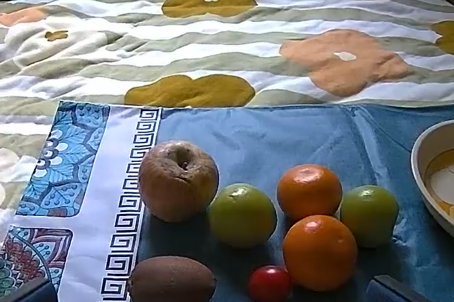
[request] Which way, right or left, is the correct direction to pan the camera to centre the cream bowl @ (439, 137)?
[reply] Right
[request] If we cropped this photo down to only its right half, would the cream bowl @ (439, 137) still be in it?
[reply] Yes
